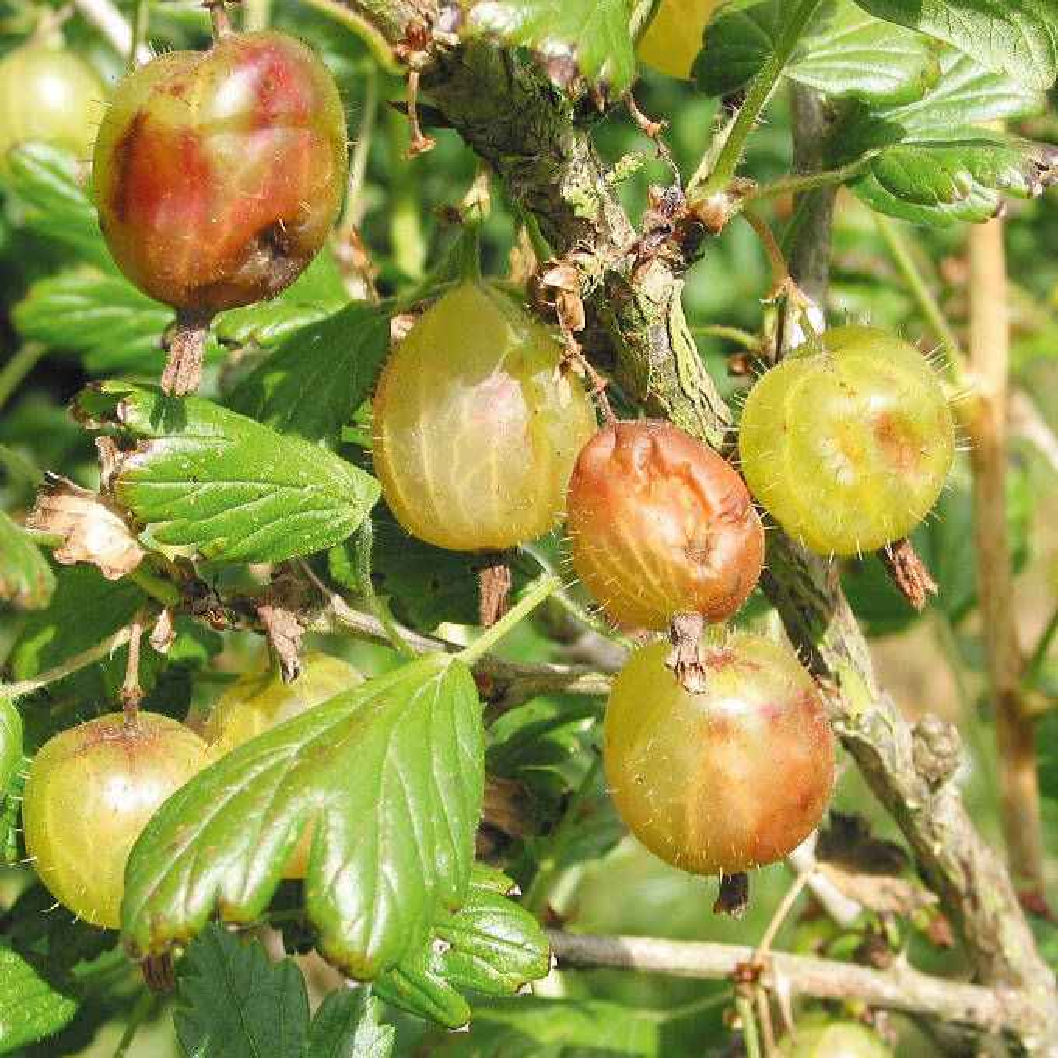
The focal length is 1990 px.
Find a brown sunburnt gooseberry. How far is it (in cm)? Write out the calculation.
Position in the image: (220, 179)
Edges: (164, 385), (269, 30)
Span in the image = √((269 - 164)² + (385 - 30)²) = 370 px
Real span ≈ 2.8 cm
Distance from the camera = focal length × real span / span in the image = 1990 × 2.8 / 370 = 15.1 cm
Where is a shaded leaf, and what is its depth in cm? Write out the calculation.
Position in the image: (358, 814)
Edges: (122, 920), (483, 746)
Span in the image = √((483 - 122)² + (920 - 746)²) = 401 px
Real span ≈ 3.1 cm
Distance from the camera = focal length × real span / span in the image = 1990 × 3.1 / 401 = 15.4 cm
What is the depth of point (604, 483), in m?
0.158
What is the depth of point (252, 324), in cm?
20.8
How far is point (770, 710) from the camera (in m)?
0.168
